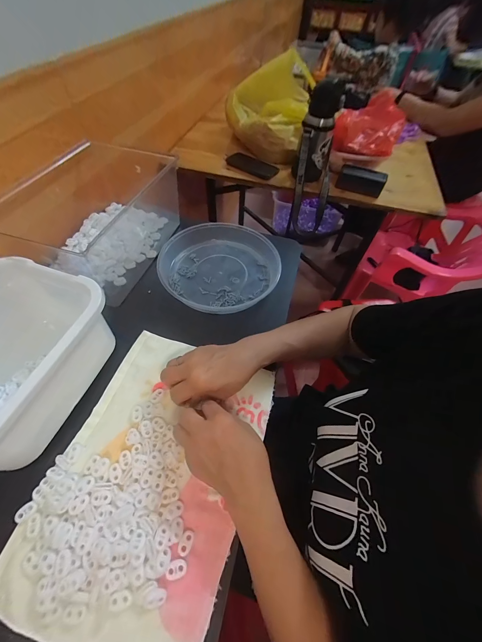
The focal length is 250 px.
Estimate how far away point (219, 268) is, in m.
0.49
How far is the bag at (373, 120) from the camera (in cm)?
72.6
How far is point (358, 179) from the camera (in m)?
0.70
